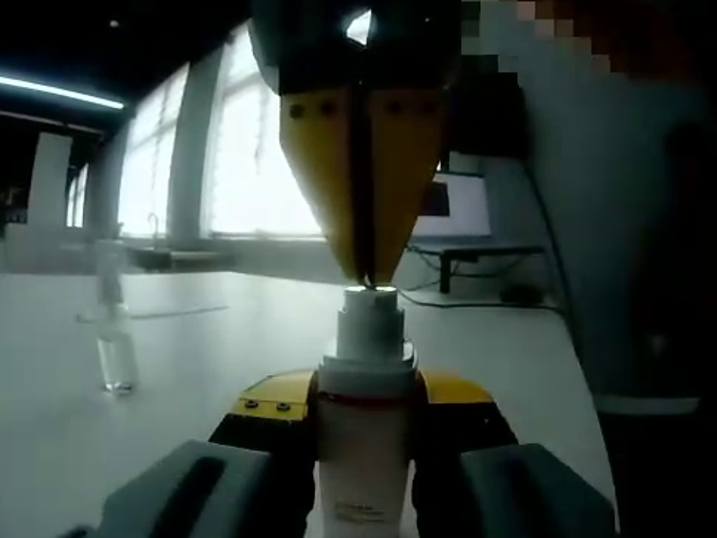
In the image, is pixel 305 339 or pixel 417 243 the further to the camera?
pixel 417 243

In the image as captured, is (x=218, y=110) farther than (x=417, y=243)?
Yes

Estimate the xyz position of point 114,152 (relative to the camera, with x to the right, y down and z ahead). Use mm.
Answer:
(-3592, -1598, 3340)

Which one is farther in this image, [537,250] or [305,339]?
[537,250]

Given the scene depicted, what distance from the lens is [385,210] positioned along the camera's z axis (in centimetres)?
9.1

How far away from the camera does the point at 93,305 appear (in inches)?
16.78

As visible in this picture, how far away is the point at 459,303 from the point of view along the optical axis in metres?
0.667

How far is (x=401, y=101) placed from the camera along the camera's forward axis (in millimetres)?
81

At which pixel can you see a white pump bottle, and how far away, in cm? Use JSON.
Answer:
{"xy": [358, 487], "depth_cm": 9.0}

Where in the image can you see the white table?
[3, 396]

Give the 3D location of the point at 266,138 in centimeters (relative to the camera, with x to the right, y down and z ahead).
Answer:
(-57.5, -80.9, 178.3)

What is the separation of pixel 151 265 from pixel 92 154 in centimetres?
425.5

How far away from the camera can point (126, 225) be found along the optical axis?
10.005 ft

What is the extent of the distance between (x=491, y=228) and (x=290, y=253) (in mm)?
1041

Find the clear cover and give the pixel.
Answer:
(114,339)

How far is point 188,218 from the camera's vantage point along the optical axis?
7.238ft

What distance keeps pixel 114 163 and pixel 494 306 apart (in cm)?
489.2

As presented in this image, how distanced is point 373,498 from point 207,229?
2.334m

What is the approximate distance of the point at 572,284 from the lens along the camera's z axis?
35.16 inches

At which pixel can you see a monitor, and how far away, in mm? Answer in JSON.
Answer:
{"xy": [454, 206], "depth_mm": 992}

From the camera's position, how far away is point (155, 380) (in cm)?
22.2
